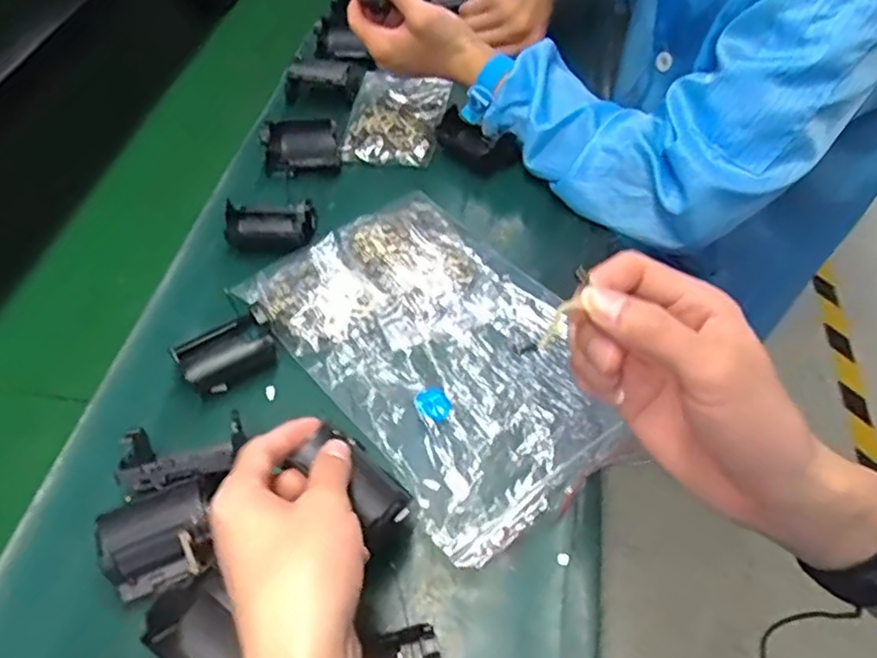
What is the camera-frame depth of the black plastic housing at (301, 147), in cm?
62.4
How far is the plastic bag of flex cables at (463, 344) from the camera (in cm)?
48.3
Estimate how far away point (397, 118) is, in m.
0.645
